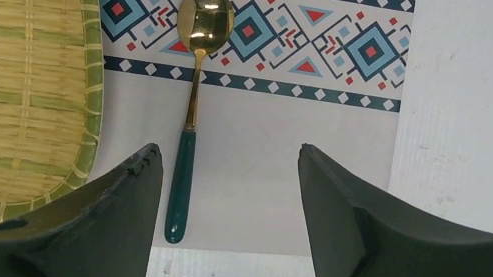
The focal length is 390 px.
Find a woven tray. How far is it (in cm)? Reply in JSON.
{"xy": [7, 44], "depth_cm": 26.3}
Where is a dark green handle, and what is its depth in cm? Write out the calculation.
Position in the image: (183, 173)
Endpoints: (173, 243), (187, 130)
Apparent size = √((187 - 173)² + (243 - 130)²) = 114 px
Actual size ≈ 8.5 cm
Depth = focal length × actual size / apparent size = 390 × 8.5 / 114 = 29.1 cm
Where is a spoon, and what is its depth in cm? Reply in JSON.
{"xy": [205, 16], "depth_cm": 26.3}
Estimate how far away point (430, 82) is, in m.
0.310
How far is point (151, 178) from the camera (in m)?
0.132
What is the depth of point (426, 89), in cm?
31.0
